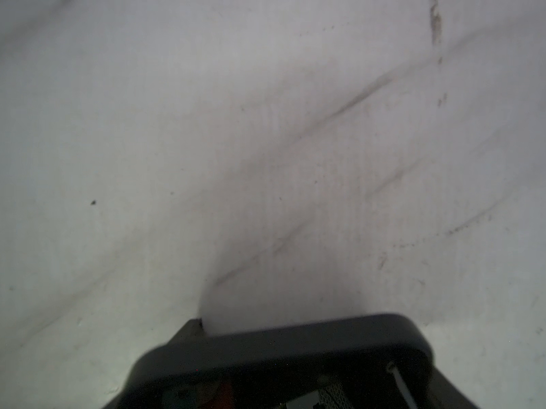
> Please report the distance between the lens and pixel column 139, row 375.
6.9cm
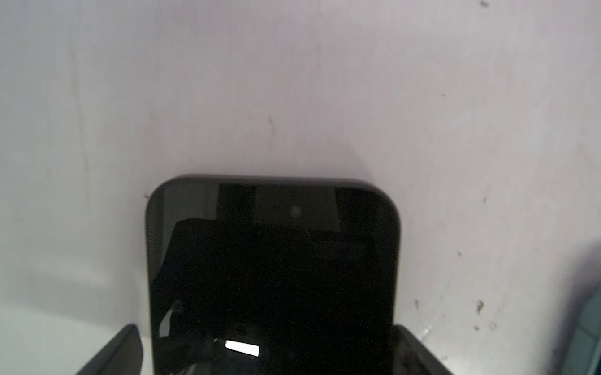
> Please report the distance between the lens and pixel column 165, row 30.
8.1cm
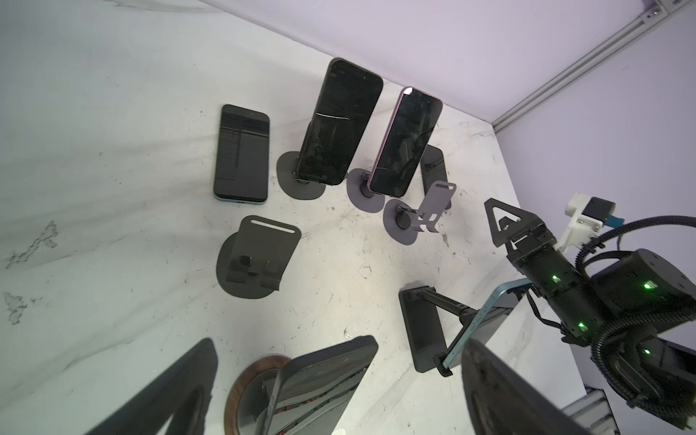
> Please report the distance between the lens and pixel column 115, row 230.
26.9cm
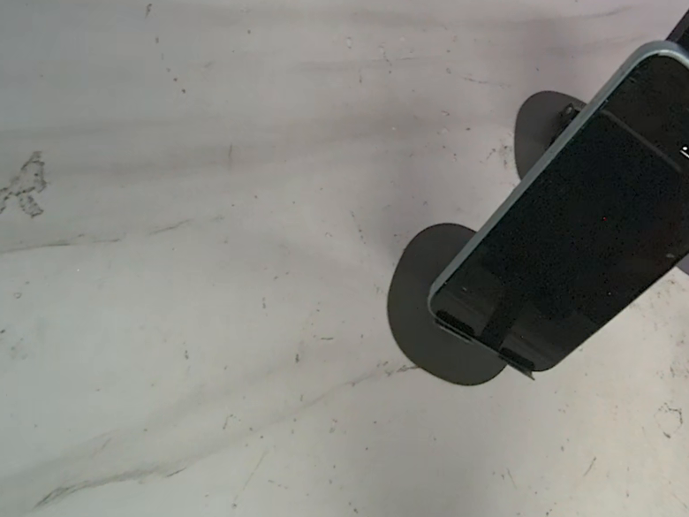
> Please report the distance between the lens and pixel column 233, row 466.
28.8cm
